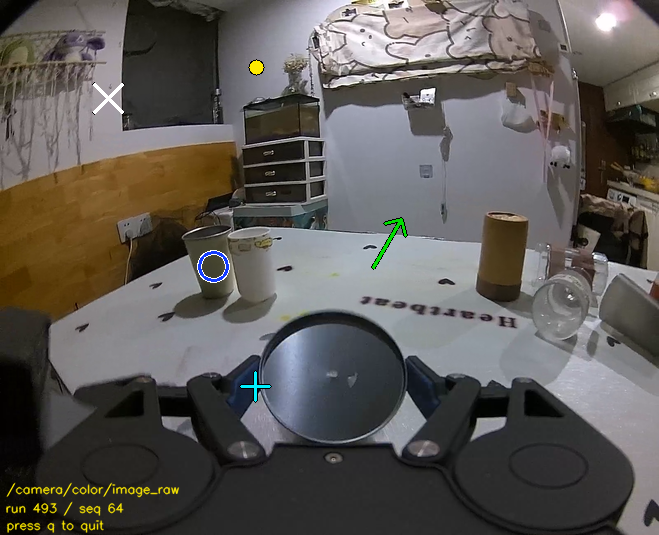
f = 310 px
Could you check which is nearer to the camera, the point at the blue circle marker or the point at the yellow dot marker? point at the blue circle marker
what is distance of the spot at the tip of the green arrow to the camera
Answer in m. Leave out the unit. 1.315
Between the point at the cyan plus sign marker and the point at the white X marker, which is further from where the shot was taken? point at the white X marker
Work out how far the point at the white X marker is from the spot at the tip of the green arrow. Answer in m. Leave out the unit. 1.387
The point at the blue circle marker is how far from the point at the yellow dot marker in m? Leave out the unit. 1.409
